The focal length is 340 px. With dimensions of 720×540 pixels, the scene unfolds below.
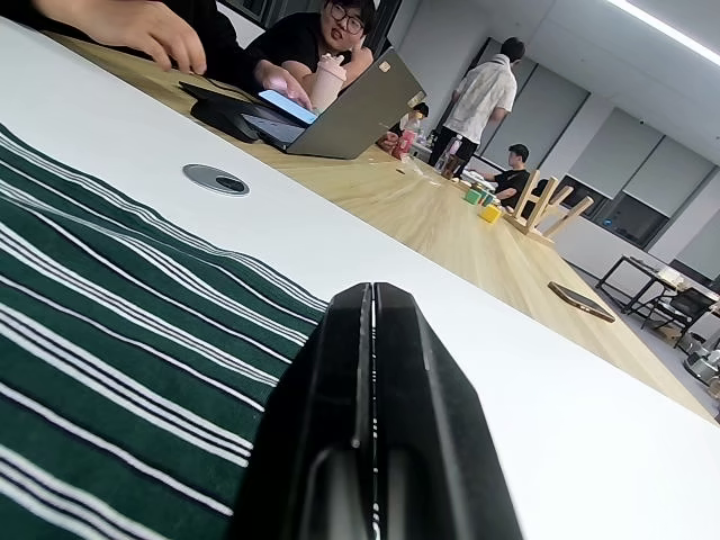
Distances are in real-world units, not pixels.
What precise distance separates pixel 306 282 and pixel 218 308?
83 mm

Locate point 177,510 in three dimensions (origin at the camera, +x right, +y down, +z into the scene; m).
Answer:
(-0.063, 0.075, 0.115)

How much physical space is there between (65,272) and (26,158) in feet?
0.426

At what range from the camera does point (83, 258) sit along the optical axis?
0.177 meters

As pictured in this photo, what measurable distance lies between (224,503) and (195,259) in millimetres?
150

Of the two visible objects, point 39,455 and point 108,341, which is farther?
point 108,341

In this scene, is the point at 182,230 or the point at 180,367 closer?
the point at 180,367

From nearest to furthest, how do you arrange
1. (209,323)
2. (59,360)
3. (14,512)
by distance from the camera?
(14,512) < (59,360) < (209,323)

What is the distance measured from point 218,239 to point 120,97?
29.8 centimetres

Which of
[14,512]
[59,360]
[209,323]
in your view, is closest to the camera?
[14,512]

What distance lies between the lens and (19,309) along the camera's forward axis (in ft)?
0.460

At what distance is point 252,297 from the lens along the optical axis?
220 millimetres

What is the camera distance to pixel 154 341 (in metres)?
0.159

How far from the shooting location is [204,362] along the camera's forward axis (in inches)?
6.42

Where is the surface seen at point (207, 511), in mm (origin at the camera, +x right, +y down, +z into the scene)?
(-54, 78, 119)

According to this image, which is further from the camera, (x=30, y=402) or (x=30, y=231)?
(x=30, y=231)

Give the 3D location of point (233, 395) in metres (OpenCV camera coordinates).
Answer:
(-0.059, 0.050, 0.157)

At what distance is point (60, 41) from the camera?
47.9cm

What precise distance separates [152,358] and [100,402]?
0.026 m

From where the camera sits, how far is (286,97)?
80.1 cm

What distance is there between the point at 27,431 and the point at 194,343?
6.7cm

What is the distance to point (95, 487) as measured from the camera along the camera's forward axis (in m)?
0.109

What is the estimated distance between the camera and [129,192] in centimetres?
25.4
